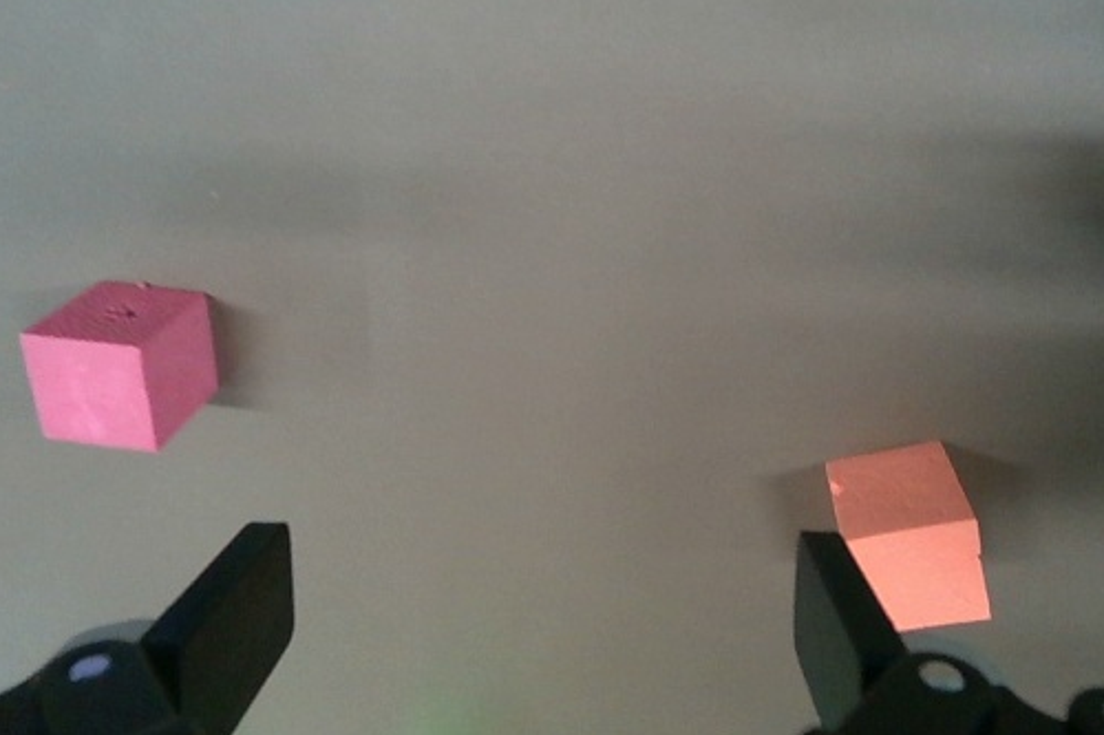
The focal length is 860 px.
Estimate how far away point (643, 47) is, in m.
0.375
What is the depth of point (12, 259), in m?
0.449
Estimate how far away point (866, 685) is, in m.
0.112
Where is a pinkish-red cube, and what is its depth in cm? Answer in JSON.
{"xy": [118, 367], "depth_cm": 39.8}
